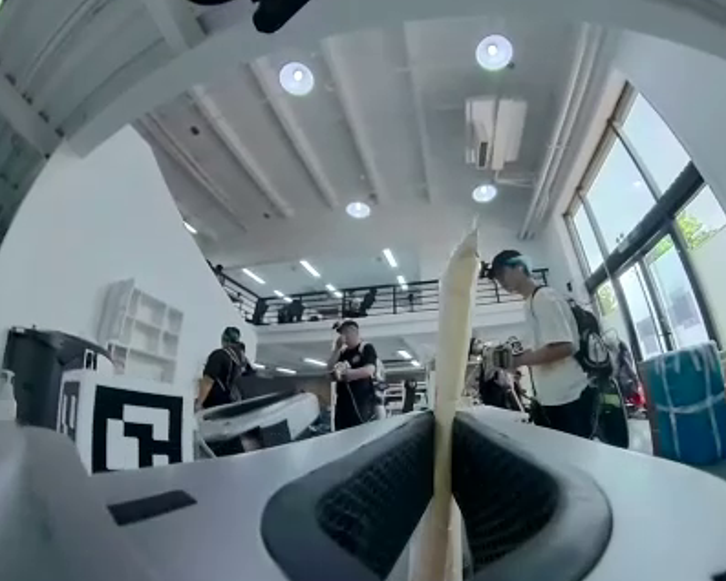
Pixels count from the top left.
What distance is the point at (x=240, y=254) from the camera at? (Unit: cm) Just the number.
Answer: 821
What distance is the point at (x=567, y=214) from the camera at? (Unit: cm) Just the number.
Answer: 435
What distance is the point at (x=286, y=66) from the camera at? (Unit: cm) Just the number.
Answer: 331
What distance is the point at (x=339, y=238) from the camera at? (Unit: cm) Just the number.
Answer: 732
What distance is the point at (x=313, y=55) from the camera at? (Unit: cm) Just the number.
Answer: 393
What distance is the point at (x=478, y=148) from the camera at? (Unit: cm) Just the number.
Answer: 393
